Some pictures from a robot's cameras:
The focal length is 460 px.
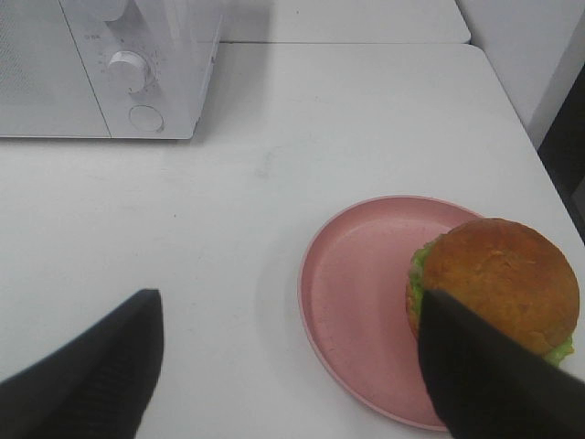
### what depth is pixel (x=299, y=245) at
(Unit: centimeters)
Pixel (x=299, y=245) appears at a camera distance of 43.7 centimetres.

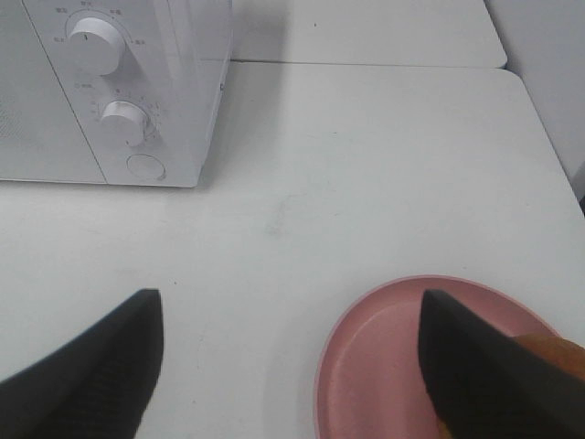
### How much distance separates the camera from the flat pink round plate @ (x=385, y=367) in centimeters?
The camera is separated from the flat pink round plate @ (x=385, y=367) by 36.5 centimetres.

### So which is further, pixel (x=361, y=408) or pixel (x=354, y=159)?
Of pixel (x=361, y=408) and pixel (x=354, y=159), the one with the larger depth is pixel (x=354, y=159).

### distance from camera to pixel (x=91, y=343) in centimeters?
Seen from the camera, pixel (x=91, y=343) lies at a depth of 8.7 centimetres.

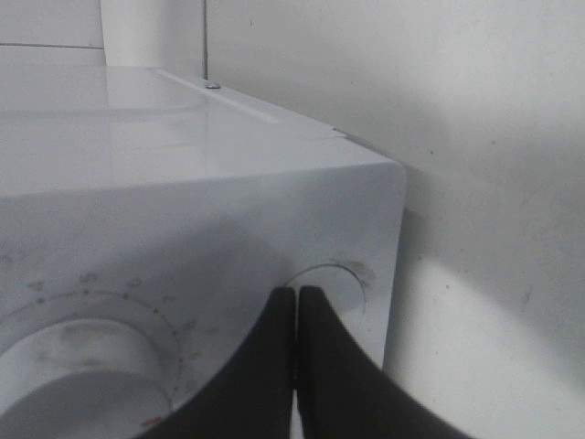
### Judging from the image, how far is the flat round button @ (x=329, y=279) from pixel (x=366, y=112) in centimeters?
A string stretched from the flat round button @ (x=329, y=279) to pixel (x=366, y=112) would measure 7.4 centimetres.

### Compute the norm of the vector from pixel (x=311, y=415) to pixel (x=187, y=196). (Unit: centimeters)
The distance of pixel (x=311, y=415) from pixel (x=187, y=196) is about 5.2 centimetres.

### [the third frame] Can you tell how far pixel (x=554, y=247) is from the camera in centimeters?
The depth of pixel (x=554, y=247) is 11.2 centimetres.

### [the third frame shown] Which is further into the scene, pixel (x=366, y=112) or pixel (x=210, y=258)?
In terms of distance to the camera, between pixel (x=366, y=112) and pixel (x=210, y=258) the larger belongs to pixel (x=366, y=112).

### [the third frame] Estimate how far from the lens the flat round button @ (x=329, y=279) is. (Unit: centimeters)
The camera is separated from the flat round button @ (x=329, y=279) by 12.9 centimetres.

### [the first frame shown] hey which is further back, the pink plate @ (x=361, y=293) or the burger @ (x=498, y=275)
Of the pair the pink plate @ (x=361, y=293) and the burger @ (x=498, y=275), the one farther out is the pink plate.

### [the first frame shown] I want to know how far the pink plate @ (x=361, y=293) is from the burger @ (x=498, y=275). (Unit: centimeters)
Straight-line distance, the pink plate @ (x=361, y=293) to the burger @ (x=498, y=275): 12.4 centimetres.

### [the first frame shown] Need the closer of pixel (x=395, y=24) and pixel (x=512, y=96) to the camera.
Between pixel (x=395, y=24) and pixel (x=512, y=96), the one closer to the camera is pixel (x=512, y=96).

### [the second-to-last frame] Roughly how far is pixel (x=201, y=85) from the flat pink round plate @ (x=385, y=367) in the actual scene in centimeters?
The segment joining pixel (x=201, y=85) and the flat pink round plate @ (x=385, y=367) has a length of 31.2 centimetres.

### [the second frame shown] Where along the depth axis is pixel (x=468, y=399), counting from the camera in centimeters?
From where the picture was taken, pixel (x=468, y=399) is about 9.5 centimetres away.

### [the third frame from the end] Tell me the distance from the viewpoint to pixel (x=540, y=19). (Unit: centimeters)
The z-distance from the camera to pixel (x=540, y=19) is 54.3 centimetres.

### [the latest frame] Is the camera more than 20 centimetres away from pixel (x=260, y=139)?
no

